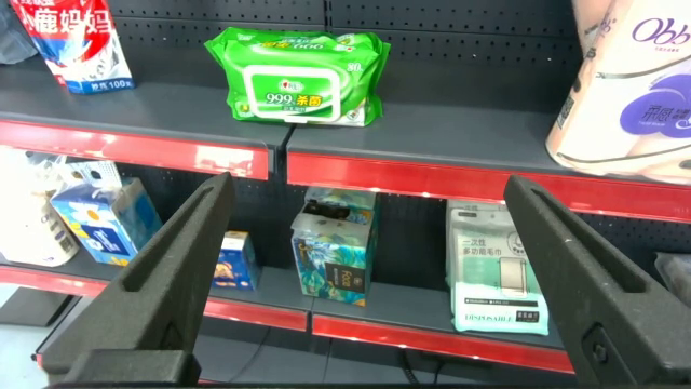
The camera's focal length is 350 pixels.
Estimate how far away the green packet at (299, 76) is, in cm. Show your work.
True size ≈ 18.4 cm
Edge pixels: (225, 73), (377, 80)
Apparent size = √((377 - 225)² + (80 - 73)²) = 152 px
Depth = focal length · true size / apparent size = 350 · 18.4 / 152 = 42.4 cm
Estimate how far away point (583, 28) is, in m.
0.379
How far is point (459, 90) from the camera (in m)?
0.543
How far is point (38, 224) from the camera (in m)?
0.708
